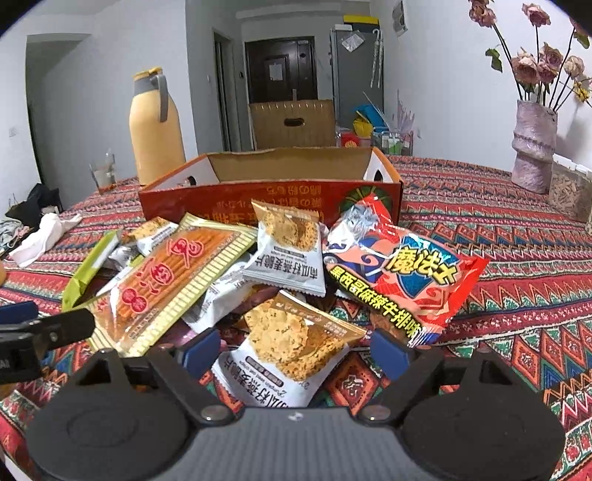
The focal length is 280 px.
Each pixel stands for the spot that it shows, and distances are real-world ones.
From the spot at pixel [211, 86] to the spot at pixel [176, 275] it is 3463 mm.
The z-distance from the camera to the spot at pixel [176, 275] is 204 mm.
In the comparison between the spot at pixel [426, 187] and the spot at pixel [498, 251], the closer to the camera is the spot at pixel [498, 251].
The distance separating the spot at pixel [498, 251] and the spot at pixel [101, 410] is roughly 380 mm.
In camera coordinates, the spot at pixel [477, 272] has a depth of 163 mm.
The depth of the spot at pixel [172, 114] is 564 mm.
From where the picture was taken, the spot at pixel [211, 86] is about 2703 mm away.
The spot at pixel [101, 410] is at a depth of 46 mm.
